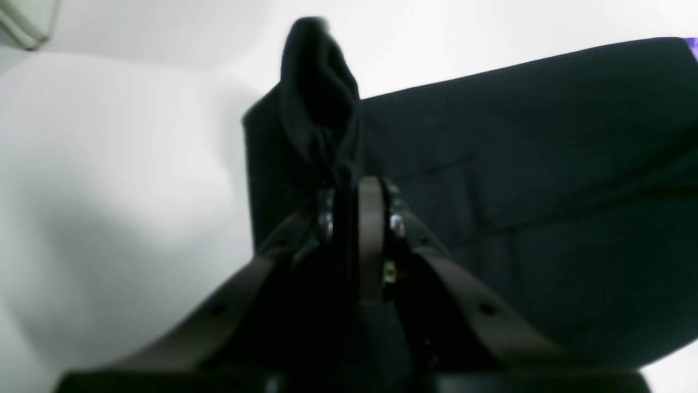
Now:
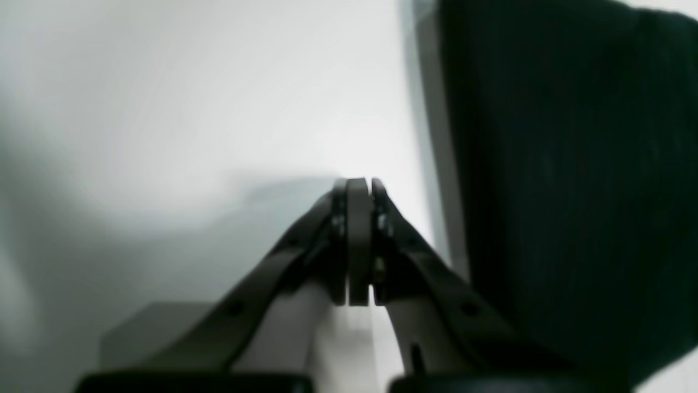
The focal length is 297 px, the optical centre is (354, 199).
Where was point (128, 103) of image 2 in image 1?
[233, 195]
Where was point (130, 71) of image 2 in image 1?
[232, 176]
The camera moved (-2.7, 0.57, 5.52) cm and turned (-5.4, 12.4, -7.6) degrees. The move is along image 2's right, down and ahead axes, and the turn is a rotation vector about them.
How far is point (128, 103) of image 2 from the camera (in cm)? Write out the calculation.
Match in image 1: (233, 195)
Lens distortion: small
Without the rotation = (233, 195) rotated by (5.4, -12.4, 7.6) degrees = (152, 142)
Parallax in y = 142 - 103 = 39 px
Pixels from centre = 142 - 199 = -57 px
Depth = (focal length * move down - pixels from centre * move ahead) / parallax = (297 * 0.57 - (-57) * 5.52) / 39 = (169.29 - (-314.64)) / 39 = 483.93 / 39 = 12.4 cm
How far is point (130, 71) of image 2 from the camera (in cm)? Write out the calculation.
Match in image 1: (232, 176)
Lens distortion: small
Without the rotation = (232, 176) rotated by (5.4, -12.4, 7.6) degrees = (152, 120)
Parallax in y = 120 - 71 = 49 px
Pixels from centre = 120 - 199 = -79 px
Depth = (focal length * move down - pixels from centre * move ahead) / parallax = (297 * 0.57 - (-79) * 5.52) / 49 = (169.29 - (-436.08)) / 49 = 605.37 / 49 = 12.4 cm
